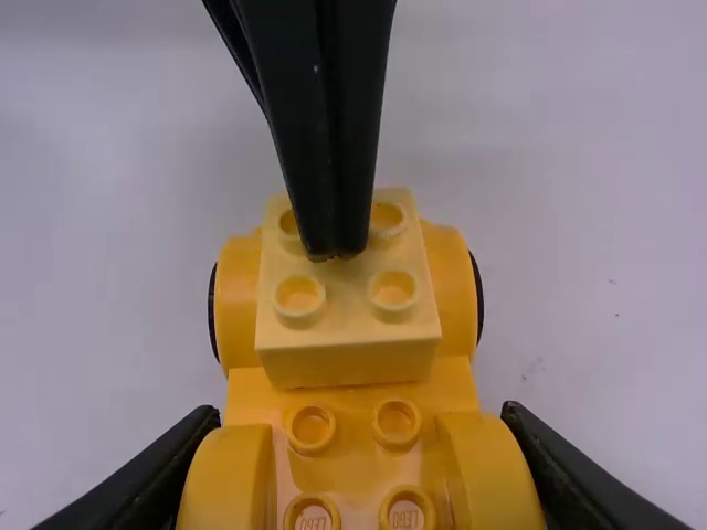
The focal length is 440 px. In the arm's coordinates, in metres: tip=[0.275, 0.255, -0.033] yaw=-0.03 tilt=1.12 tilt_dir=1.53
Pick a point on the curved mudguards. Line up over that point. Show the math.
Curved mudguards: at (227, 486)
Going straight down, the gripper lands at: (358, 428)
Offset right in the image ≈ -0.020 m
Offset up in the image ≈ -0.018 m
Image right, in the arm's axes = (cos(yaw), sin(yaw)) = (cos(-0.03), sin(-0.03)) = (1.000, -0.030)
Image up, in the arm's axes = (-sin(yaw), cos(yaw)) = (0.030, 1.000)
Move = offset right × image right + offset up × image up = -0.020 × (1.000, -0.030) + (-0.018) × (0.030, 1.000) = (-0.021, -0.017) m
Target = tip + move = (0.275, 0.255) + (-0.021, -0.017) = (0.254, 0.238) m
Length of the move = √((-0.021)² + (-0.017)²) = 0.027 m
Lined up to begin with (within 0.02 m)? 0.027 ≥ 0.02, so no
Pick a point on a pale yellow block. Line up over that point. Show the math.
Pale yellow block: at (348, 319)
Going straight down, the gripper lands at: (358, 428)
Offset right in the image ≈ -0.002 m
Offset up in the image ≈ 0.007 m
Image right, in the arm's axes = (cos(yaw), sin(yaw)) = (cos(-0.03), sin(-0.03)) = (1.000, -0.030)
Image up, in the arm's axes = (-sin(yaw), cos(yaw)) = (0.030, 1.000)
Move = offset right × image right + offset up × image up = -0.002 × (1.000, -0.030) + 0.007 × (0.030, 1.000) = (-0.002, 0.007) m
Target = tip + move = (0.275, 0.255) + (-0.002, 0.007) = (0.273, 0.262) m
Length of the move = √((-0.002)² + 0.007²) = 0.007 m
Lined up to begin with (within 0.02 m)? 0.007 < 0.02, so yes
